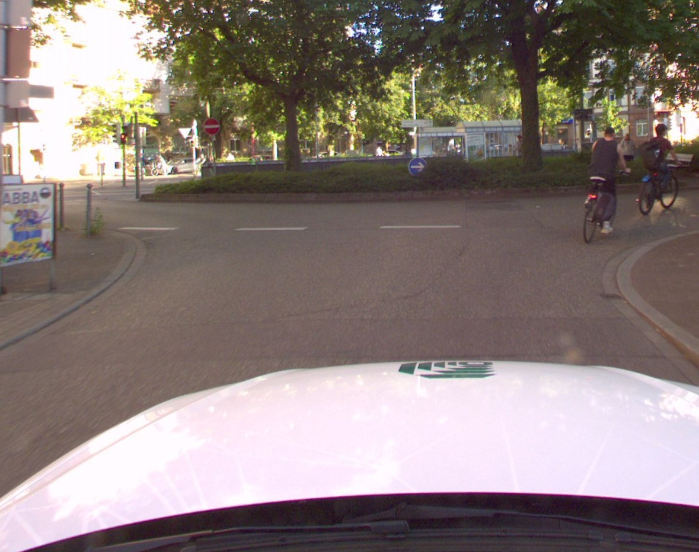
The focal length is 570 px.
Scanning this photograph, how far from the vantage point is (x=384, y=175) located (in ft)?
59.7

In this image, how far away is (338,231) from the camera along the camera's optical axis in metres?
10.8

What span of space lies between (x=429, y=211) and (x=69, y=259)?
22.9ft

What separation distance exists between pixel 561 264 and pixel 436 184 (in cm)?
1073

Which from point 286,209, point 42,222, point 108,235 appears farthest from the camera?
point 286,209

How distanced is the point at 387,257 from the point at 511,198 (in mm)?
8944

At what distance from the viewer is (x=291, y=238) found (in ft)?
33.7

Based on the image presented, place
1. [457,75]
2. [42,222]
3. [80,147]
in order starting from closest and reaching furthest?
[42,222] < [457,75] < [80,147]

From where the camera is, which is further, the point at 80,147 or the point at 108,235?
the point at 80,147

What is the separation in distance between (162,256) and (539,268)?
5943 mm

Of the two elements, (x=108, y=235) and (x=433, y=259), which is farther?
(x=108, y=235)

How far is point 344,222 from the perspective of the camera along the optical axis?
12.0 m

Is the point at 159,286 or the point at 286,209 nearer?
the point at 159,286

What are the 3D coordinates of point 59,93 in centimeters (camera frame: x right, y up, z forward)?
(-2394, 1521, 5013)

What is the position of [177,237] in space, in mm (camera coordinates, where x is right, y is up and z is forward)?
(-3197, 799, 11711)

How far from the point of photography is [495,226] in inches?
396

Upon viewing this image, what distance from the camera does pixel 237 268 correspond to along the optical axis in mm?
8095

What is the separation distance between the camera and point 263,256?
8.83 meters

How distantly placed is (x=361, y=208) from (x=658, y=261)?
9.18m

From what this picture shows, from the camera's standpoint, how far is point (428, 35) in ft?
57.2

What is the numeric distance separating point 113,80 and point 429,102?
1091 inches

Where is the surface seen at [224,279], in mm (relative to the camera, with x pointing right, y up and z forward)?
(-1462, -2, 7458)

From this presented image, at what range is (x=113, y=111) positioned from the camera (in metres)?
50.6
